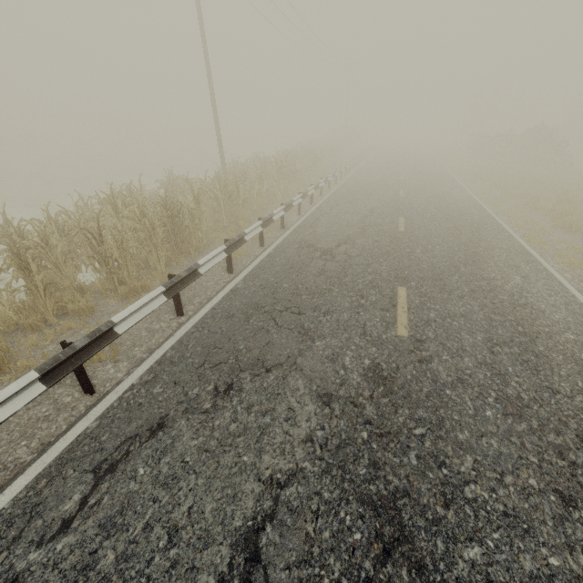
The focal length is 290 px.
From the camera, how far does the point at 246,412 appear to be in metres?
3.54

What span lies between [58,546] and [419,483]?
10.5ft

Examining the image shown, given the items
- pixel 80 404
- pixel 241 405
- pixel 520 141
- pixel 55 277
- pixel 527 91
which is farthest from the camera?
pixel 527 91

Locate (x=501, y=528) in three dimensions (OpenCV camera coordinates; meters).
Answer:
(1.80, 2.04, 2.50)

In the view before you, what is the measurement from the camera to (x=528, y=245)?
352 inches

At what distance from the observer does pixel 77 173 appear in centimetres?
2734

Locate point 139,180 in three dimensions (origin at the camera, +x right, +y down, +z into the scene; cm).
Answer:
(-586, -427, 1126)

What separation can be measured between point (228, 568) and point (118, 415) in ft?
7.14

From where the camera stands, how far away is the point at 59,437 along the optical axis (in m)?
3.37

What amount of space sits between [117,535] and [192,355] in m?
2.28

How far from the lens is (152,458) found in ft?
10.1

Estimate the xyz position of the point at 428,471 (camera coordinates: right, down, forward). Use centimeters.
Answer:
(137, 179, 291)

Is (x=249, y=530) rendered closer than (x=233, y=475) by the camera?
Yes

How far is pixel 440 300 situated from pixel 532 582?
4.29 m

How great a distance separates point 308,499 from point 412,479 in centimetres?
103

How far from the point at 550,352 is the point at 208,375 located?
17.1 ft

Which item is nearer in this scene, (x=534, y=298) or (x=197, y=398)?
(x=197, y=398)

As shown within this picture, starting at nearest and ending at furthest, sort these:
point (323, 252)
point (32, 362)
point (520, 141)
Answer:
point (32, 362) < point (323, 252) < point (520, 141)

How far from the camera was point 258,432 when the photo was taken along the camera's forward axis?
10.8ft

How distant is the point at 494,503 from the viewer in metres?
2.67

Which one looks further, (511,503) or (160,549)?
(511,503)

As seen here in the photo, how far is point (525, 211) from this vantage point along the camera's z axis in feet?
42.9
